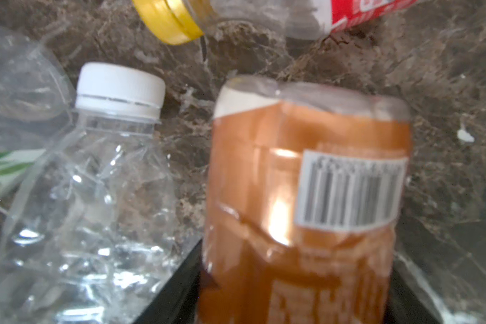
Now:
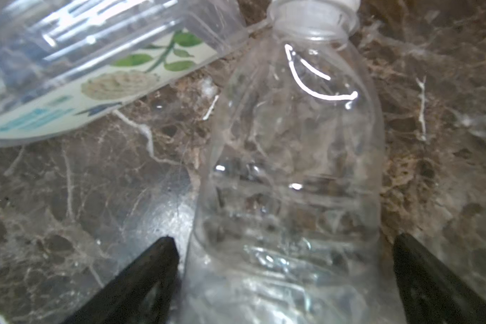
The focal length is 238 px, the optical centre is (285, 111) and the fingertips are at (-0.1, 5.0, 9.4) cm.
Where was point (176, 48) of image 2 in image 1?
out of view
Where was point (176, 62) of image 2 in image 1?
[1, 169]
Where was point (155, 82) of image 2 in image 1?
out of view
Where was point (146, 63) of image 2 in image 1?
out of view
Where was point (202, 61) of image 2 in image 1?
[34, 159]
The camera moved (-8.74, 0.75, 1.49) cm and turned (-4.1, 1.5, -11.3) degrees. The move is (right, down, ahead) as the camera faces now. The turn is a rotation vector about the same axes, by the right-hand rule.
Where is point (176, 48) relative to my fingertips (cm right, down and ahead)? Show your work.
In image 1: out of view, so can't triangulate
Depth ≈ 7.6 cm
Right of the camera = (x - centre x) × depth / focal length = (176 - 285) × 7.6 / 238 = -3.5 cm
Down from the camera = (y - centre y) × depth / focal length = (48 - 111) × 7.6 / 238 = -2.0 cm
Offset = (right, down, depth) - fingertips = (-3.5, -2.0, 7.6) - (-0.1, 5.0, 9.4) = (-3.4, -7.0, -1.8) cm
If I closed now, would that point be between the fingertips? no
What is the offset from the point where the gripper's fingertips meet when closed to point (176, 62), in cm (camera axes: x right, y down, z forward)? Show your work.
In image 1: (1, 169)
Lens distortion: small
Corrected for the turn = (1, 169) rotated by (4.1, -1.5, 11.3) degrees = (-17, 94)
Parallax in x = -17 - 176 = -193 px
Pixels from centre = -17 - 285 = -302 px
Depth = (focal length × move right - pixels from centre × move ahead) / parallax = (238 × (-8.74) - (-302) × 1.49) / (-193) = (-2080.12 - (-449.98)) / (-193) = -1630.14 / (-193) = 8.4 cm
Right of the camera = (x - centre x) × depth / focal length = (176 - 285) × 8.4 / 238 = -3.8 cm
Down from the camera = (y - centre y) × depth / focal length = (62 - 111) × 8.4 / 238 = -1.7 cm
Offset = (right, down, depth) - fingertips = (-3.8, -1.7, 8.4) - (-0.1, 5.0, 9.4) = (-3.7, -6.7, -1.0) cm
If I closed now, would that point be between the fingertips? no
